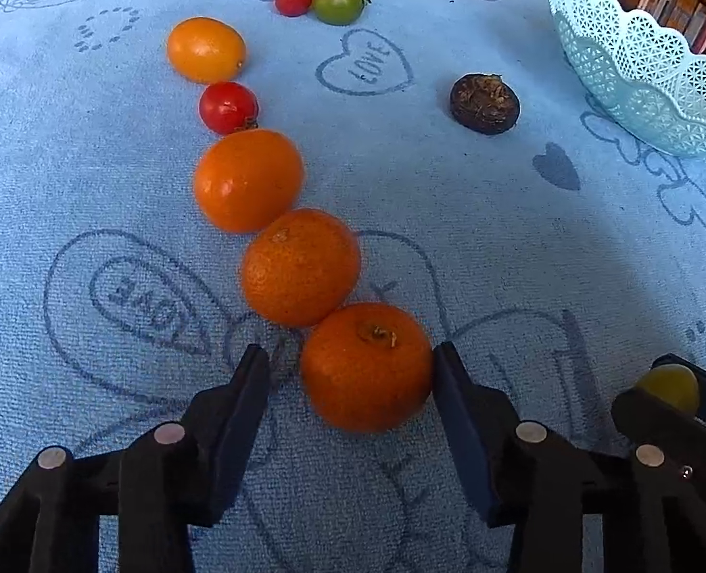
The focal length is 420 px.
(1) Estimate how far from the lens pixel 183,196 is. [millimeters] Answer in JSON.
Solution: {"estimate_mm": 156}
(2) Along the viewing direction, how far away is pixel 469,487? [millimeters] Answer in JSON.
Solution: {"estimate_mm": 80}
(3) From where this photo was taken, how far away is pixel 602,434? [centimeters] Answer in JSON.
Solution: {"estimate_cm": 13.5}
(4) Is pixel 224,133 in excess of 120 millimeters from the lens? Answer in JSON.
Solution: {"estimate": true}
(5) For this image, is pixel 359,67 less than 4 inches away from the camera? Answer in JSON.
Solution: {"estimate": false}
